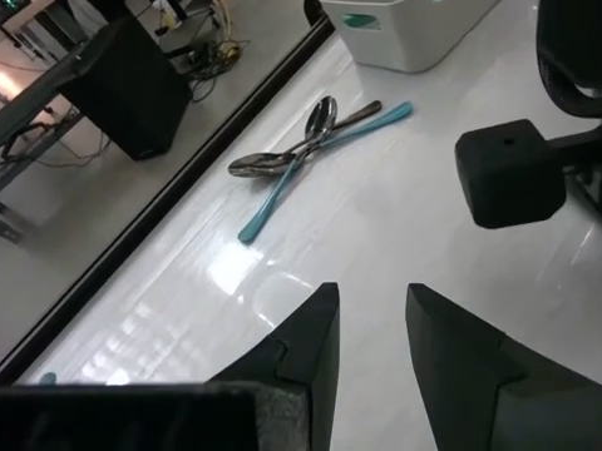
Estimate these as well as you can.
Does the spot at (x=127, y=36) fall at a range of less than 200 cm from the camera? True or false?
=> false
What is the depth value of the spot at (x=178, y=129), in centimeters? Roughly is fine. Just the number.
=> 258
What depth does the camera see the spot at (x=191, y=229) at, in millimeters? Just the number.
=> 438
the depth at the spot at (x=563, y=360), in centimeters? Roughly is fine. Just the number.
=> 21
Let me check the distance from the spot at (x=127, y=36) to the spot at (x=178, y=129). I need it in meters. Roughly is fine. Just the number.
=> 0.56
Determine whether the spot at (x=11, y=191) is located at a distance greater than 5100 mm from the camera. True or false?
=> false
